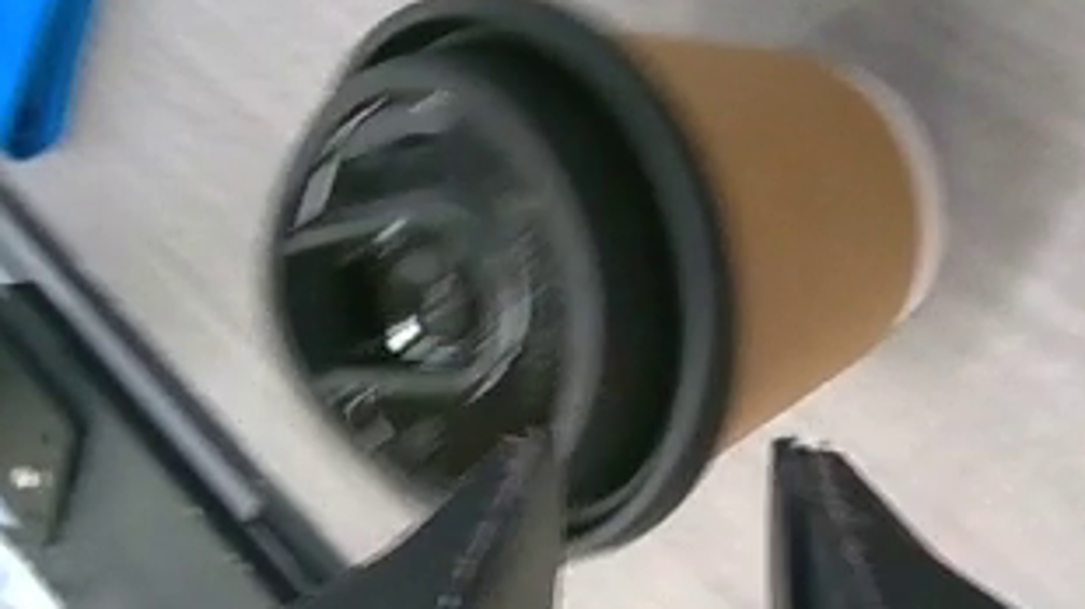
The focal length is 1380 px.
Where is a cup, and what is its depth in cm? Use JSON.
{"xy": [603, 239], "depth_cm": 18.4}
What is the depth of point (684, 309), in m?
0.191
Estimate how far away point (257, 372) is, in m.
0.424
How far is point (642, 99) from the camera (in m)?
0.188
